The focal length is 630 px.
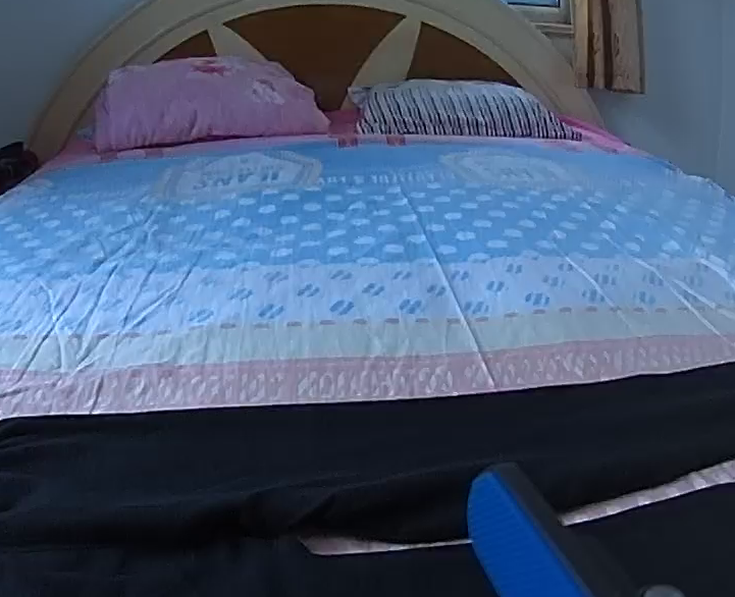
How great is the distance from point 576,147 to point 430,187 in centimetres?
64.2

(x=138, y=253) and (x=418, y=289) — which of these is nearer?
(x=418, y=289)

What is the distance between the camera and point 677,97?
82.28 inches

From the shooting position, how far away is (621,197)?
44.35 inches

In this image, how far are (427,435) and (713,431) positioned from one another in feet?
0.792

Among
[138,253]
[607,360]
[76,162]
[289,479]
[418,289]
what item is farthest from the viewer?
[76,162]

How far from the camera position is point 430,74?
6.351ft

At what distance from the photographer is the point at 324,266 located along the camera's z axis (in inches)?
30.55

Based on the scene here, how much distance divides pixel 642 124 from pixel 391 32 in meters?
1.004

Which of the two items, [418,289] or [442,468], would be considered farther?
[418,289]

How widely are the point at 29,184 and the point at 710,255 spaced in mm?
1371

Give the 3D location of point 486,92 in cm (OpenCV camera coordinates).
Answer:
(36.7, -58.3, 172.3)

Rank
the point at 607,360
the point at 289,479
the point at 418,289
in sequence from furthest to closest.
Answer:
the point at 418,289
the point at 607,360
the point at 289,479

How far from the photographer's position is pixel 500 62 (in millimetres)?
1942

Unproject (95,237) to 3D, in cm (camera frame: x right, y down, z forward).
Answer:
(-41.4, -9.4, 88.8)

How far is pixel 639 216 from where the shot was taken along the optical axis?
1021 millimetres

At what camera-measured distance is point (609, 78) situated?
1984mm

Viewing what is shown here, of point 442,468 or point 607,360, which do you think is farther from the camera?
point 607,360

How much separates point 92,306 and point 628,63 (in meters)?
1.966

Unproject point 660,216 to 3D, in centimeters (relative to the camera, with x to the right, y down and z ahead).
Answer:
(53.7, -14.0, 103.3)

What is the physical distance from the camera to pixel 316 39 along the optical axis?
1850mm

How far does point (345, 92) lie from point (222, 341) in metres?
1.510

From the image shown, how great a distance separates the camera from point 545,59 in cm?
194.9
